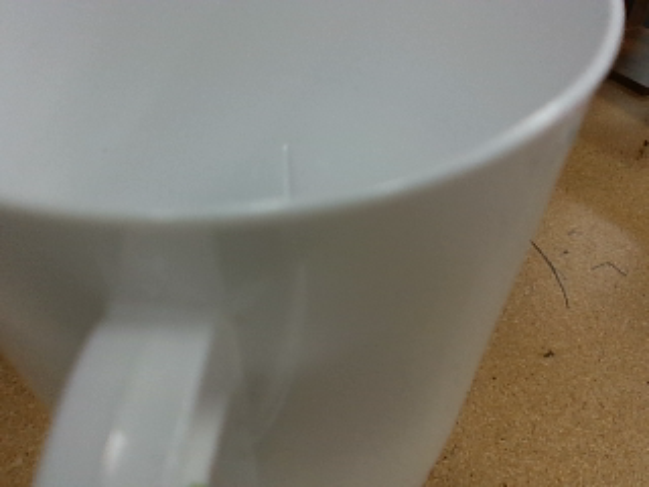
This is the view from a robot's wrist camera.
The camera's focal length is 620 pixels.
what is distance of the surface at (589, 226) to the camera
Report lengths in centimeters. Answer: around 53.9cm
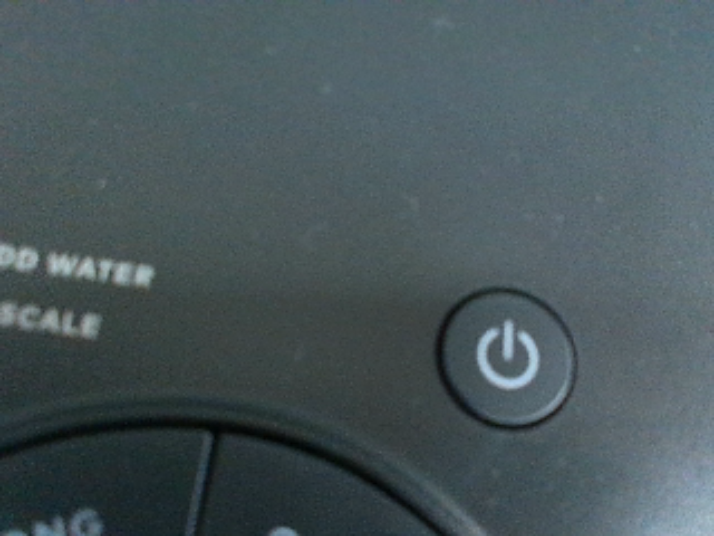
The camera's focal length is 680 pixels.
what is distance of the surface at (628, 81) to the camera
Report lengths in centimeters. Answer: around 7.2cm
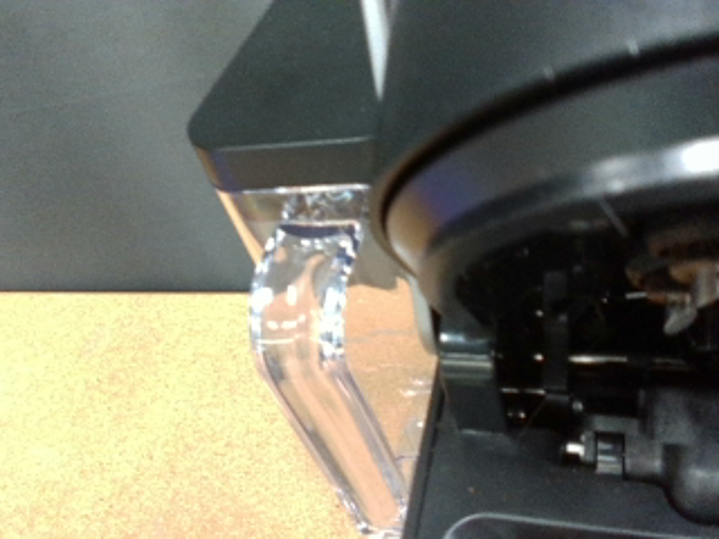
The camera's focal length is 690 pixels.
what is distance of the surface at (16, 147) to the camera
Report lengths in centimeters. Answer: around 55.6cm
